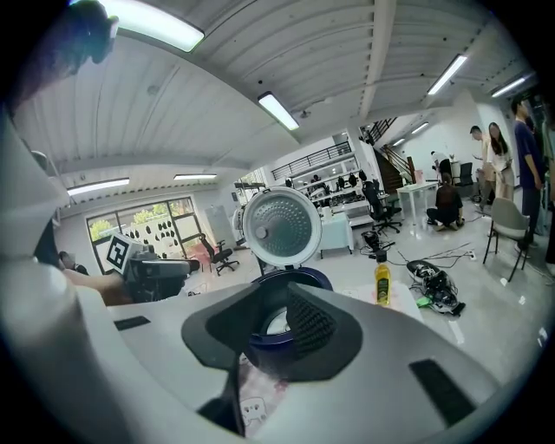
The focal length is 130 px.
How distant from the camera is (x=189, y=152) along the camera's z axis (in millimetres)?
2365

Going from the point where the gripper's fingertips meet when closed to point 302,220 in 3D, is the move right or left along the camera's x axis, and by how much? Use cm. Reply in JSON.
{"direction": "right", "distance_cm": 8.7}

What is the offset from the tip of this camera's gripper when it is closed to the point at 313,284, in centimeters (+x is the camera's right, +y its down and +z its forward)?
(11.2, 12.9, 23.5)

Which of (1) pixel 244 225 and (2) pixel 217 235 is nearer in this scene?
(1) pixel 244 225

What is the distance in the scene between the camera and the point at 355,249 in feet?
7.08

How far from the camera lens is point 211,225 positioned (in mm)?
4267

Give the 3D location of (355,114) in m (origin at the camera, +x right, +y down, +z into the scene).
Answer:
(2.052, -2.707, 2.523)

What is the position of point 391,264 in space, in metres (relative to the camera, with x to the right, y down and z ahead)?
(1.580, 0.608, 1.403)

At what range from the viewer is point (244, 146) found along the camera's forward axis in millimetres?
3013

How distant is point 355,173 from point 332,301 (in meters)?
3.43

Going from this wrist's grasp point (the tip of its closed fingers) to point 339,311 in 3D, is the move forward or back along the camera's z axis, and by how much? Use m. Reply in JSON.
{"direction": "back", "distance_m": 0.047}

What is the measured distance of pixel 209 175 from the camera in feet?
10.52

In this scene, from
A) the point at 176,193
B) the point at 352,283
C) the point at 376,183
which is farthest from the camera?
the point at 176,193

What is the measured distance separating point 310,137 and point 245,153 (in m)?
1.86

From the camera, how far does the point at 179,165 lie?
7.744ft

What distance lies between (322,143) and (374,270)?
398.8 cm

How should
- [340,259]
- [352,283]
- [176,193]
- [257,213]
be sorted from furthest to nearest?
1. [176,193]
2. [340,259]
3. [352,283]
4. [257,213]

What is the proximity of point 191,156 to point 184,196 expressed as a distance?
6.544ft

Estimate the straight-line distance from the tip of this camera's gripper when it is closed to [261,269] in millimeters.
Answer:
2439

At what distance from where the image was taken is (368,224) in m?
2.97

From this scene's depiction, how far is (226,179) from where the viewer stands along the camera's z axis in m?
4.60

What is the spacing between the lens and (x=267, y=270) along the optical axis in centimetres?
245.2

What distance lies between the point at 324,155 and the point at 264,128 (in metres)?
2.31

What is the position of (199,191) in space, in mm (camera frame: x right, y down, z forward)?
(-2841, -1051, 4354)

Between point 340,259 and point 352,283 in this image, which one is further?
point 340,259

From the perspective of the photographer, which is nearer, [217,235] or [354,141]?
[354,141]

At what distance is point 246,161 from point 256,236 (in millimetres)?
4096
